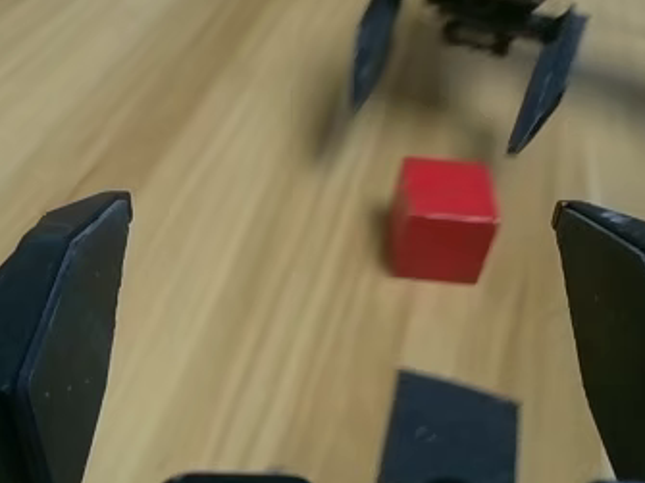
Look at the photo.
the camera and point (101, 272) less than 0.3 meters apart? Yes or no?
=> yes
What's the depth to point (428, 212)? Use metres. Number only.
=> 0.326
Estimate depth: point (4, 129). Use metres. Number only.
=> 0.398
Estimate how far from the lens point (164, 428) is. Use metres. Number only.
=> 0.281
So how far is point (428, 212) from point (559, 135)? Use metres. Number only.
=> 0.168
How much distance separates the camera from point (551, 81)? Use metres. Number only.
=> 0.350
